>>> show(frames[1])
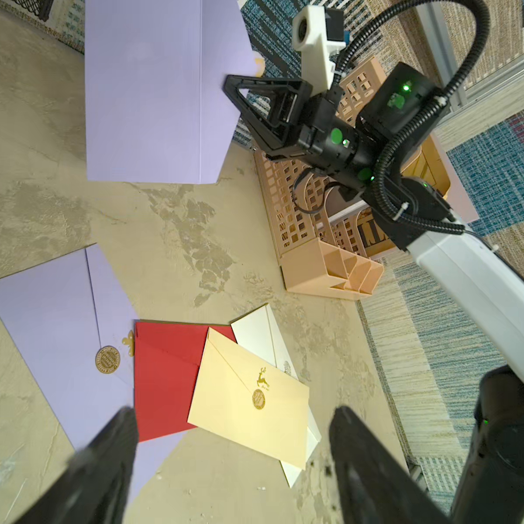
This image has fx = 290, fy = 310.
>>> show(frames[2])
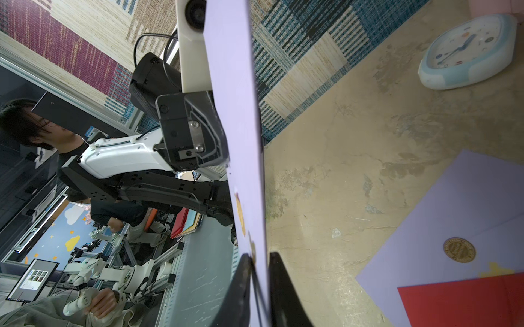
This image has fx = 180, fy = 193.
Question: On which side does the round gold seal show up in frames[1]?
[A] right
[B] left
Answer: [B] left

